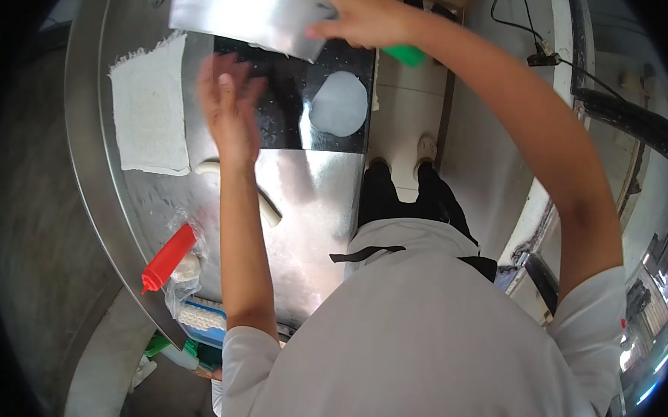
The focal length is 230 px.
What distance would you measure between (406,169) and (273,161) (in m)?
0.99

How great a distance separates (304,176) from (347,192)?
0.10 meters

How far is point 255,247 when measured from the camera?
0.993 feet

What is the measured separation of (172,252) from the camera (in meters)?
0.50

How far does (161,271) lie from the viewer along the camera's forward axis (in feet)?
1.45

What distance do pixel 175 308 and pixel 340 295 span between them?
73.5cm

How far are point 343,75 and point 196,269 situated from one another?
0.67 meters

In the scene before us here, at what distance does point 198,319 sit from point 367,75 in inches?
38.41

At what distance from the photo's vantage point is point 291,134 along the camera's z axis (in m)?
0.42

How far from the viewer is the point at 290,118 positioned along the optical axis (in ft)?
1.33

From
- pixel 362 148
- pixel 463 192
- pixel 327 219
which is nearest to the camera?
pixel 362 148

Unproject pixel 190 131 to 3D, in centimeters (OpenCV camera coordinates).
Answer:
(-34.1, -18.5, 45.0)

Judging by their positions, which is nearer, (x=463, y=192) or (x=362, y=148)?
(x=362, y=148)

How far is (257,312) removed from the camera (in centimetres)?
30.1

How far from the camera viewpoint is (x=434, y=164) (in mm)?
1179

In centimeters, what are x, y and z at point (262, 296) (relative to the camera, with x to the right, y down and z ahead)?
(-10.7, 13.0, 31.3)

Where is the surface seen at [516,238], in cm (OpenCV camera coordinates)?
(53.4, 8.5, 51.8)

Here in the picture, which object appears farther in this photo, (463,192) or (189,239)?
(463,192)

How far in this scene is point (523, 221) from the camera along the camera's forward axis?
1.607ft

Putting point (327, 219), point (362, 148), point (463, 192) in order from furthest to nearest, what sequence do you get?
point (463, 192) > point (327, 219) > point (362, 148)

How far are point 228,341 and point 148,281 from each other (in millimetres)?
334

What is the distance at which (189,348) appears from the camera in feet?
4.01
